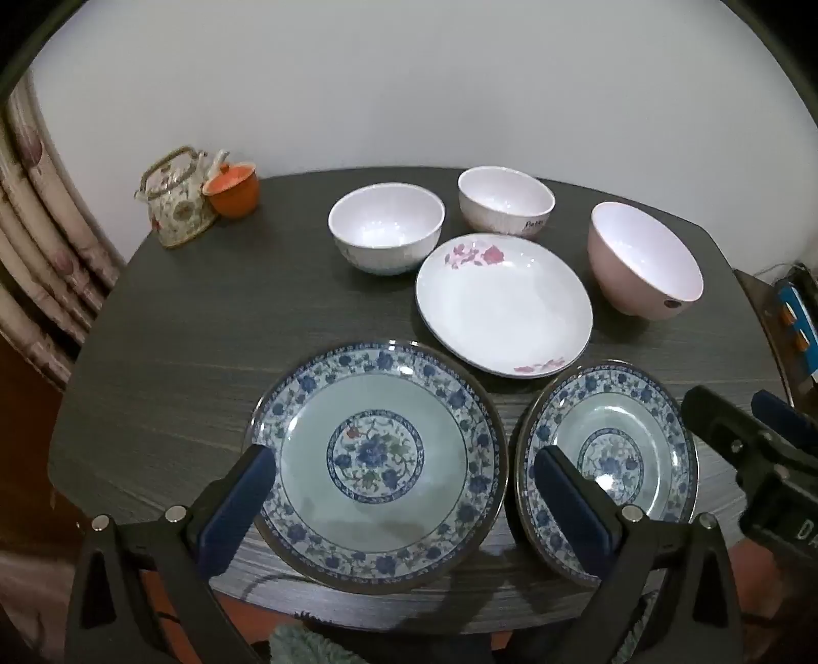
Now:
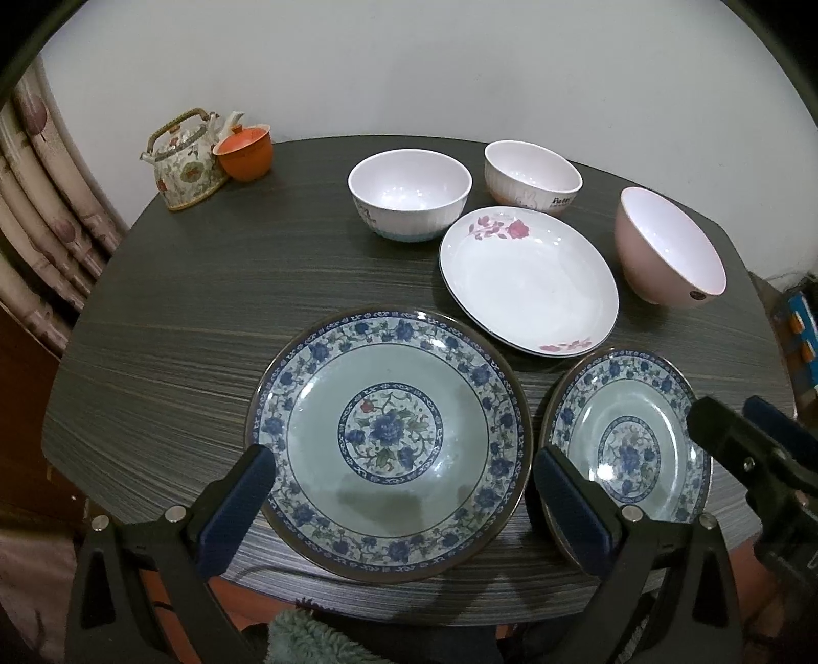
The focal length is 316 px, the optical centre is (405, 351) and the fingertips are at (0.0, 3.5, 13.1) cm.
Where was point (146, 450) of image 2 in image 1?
[148, 478]
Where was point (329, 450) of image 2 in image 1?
[319, 474]
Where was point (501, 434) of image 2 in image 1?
[479, 453]
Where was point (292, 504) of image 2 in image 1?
[287, 524]
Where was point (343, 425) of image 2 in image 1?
[331, 450]
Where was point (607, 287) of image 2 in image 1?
[580, 305]
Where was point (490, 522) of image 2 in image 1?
[470, 535]
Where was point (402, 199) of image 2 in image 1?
[380, 233]
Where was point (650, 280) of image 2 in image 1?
[624, 293]
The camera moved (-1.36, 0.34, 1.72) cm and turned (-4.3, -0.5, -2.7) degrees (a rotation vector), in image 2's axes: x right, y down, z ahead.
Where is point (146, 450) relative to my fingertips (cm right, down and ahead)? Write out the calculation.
Same point in image 1: (148, 478)
Lens distortion: too large to triangulate
Depth ≈ 20.0 cm
Right of the camera ≈ -23.1 cm
Down from the camera ≈ 8.8 cm
Offset = (right, down, depth) - fingertips = (-23.1, 8.8, 20.0) - (0.0, 3.5, 13.1) = (-23.1, 5.3, 6.9) cm
Between the fingers? no
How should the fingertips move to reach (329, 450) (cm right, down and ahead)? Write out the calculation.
Same point in image 1: (319, 474)
Lens distortion: too large to triangulate
Depth ≈ 20.6 cm
Right of the camera ≈ -5.2 cm
Down from the camera ≈ 6.8 cm
Offset = (right, down, depth) - fingertips = (-5.2, 6.8, 20.6) - (0.0, 3.5, 13.1) = (-5.2, 3.3, 7.5) cm
Between the fingers? no
